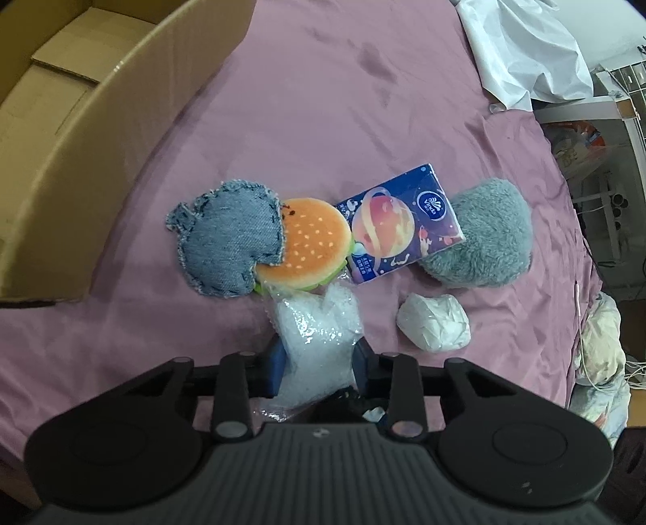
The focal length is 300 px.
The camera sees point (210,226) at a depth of 14.0 centimeters.
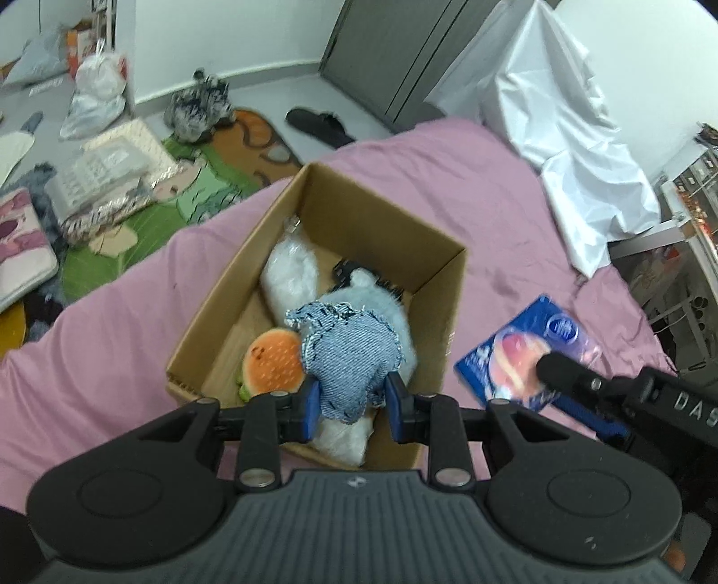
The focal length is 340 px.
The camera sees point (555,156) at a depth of 58.3 centimeters.
